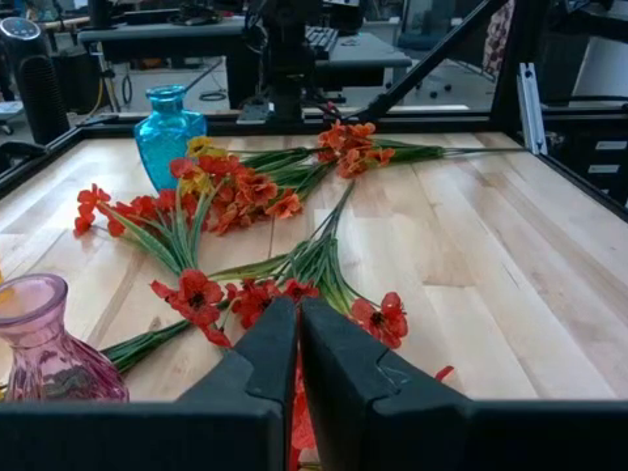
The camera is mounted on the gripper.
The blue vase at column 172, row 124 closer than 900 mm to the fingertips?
Yes
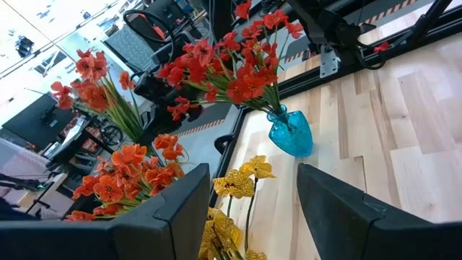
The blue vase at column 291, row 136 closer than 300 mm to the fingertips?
No
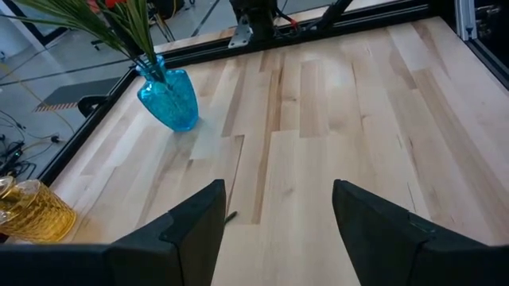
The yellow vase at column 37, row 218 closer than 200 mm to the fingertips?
No
